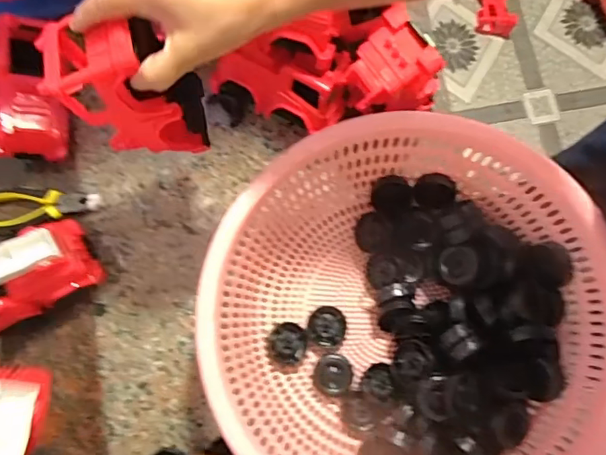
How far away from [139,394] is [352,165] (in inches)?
14.09

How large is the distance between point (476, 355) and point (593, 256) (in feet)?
0.49

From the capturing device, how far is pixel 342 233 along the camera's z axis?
2.031ft

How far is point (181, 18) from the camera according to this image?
35.5cm

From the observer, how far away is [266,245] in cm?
57.4

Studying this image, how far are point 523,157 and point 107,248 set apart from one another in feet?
1.55

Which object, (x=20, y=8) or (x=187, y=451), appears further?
(x=20, y=8)

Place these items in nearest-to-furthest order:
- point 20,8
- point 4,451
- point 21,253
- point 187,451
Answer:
point 4,451 < point 21,253 < point 187,451 < point 20,8

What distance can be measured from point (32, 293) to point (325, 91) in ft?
1.23

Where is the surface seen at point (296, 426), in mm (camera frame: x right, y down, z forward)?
(-7, 215, 559)

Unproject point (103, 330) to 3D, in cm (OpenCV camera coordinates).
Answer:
(-23.6, 12.2, 60.4)

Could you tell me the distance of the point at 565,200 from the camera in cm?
50.2

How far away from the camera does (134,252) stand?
621 mm

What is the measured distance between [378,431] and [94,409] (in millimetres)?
322

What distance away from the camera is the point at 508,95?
53.04 inches

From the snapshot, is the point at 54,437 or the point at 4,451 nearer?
the point at 4,451

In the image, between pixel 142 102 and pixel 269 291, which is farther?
pixel 269 291

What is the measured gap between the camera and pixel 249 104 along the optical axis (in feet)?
2.10

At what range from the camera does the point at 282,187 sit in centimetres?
51.5

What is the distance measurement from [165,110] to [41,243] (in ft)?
0.68

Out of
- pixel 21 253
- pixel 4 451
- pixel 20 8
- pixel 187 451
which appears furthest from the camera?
pixel 20 8

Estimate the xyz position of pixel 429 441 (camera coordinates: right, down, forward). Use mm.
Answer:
(129, 218, 529)

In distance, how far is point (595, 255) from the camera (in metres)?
0.49
